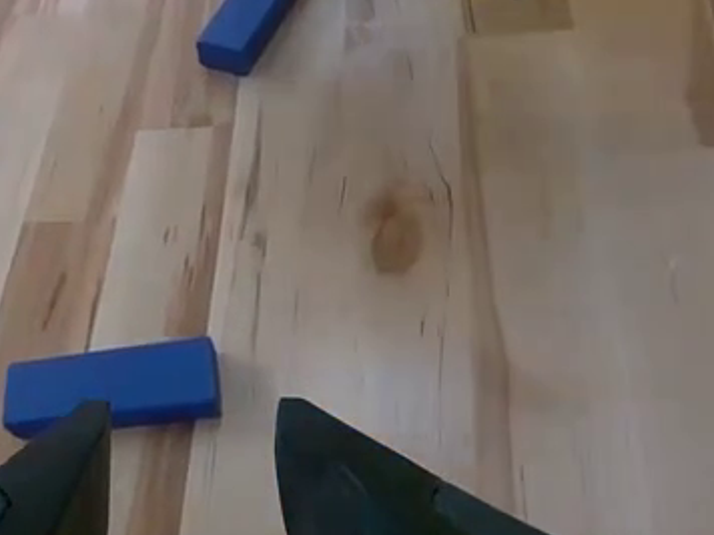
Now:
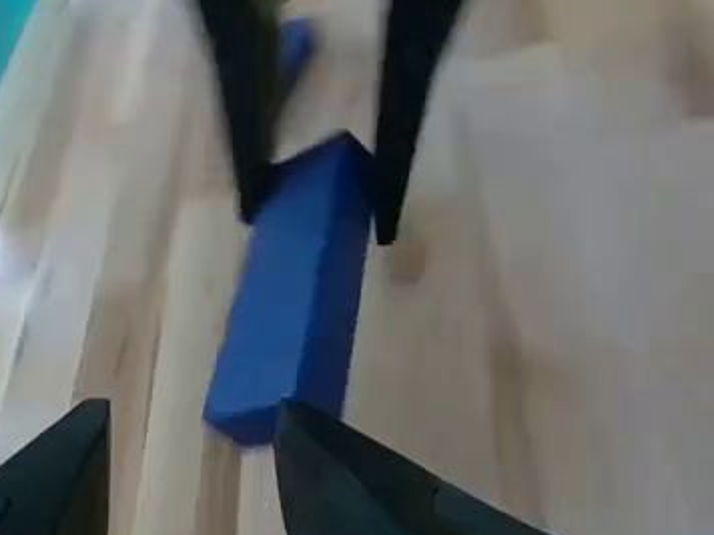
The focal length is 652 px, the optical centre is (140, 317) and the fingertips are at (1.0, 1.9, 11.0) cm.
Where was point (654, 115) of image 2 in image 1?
[668, 132]
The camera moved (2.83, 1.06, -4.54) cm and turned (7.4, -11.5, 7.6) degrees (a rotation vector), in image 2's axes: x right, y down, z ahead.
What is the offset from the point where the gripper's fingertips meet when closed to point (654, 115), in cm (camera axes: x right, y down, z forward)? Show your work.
Match in image 1: (668, 132)
Lens distortion: small
With the camera's turn undone = (668, 132) rotated by (-7.4, 11.5, -7.6) degrees = (869, 103)
Parallax in x = 869 - 654 = 215 px
Pixels from centre = 869 - 140 = 729 px
Depth = (focal length × move right - pixels from centre × move ahead) / parallax = (652 × 2.83 - 729 × (-4.54)) / 215 = (1845.16 - (-3309.66)) / 215 = 5154.82 / 215 = 24.0 cm
Right of the camera ≈ 19.2 cm
Down from the camera ≈ -7.6 cm
From the fingertips = (right, down, depth) - fingertips = (19.2, -7.6, 24.0) - (1.0, 1.9, 11.0) = (18.2, -9.5, 13.0) cm
Is that point where the fingertips would close? no
